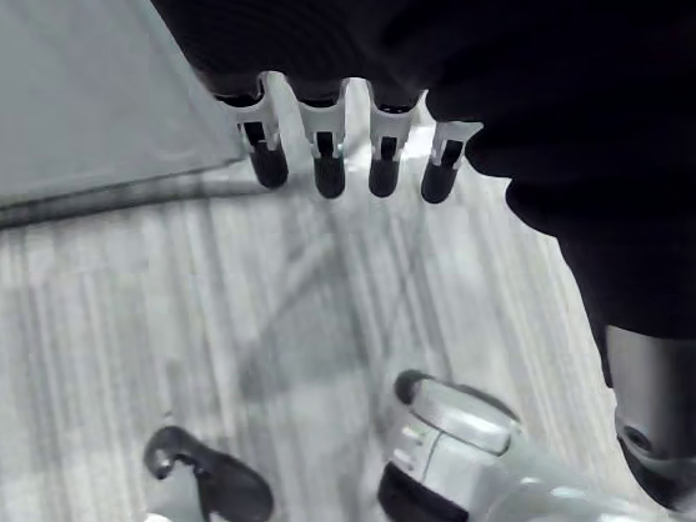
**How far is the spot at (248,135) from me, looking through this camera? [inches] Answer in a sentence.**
Looking through the camera, the spot at (248,135) is about 5.7in away.

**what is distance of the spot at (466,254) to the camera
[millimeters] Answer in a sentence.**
Measured from the camera, the spot at (466,254) is 652mm away.

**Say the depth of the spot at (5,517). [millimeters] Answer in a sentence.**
The spot at (5,517) lies at roughly 571mm from the camera.

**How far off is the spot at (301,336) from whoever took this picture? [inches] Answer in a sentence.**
Looking through the camera, the spot at (301,336) is about 24.1in away.

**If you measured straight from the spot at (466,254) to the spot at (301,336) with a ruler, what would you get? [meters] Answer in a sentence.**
The straight-line distance between the spot at (466,254) and the spot at (301,336) is 0.314m.

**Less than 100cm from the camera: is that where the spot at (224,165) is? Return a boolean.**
True

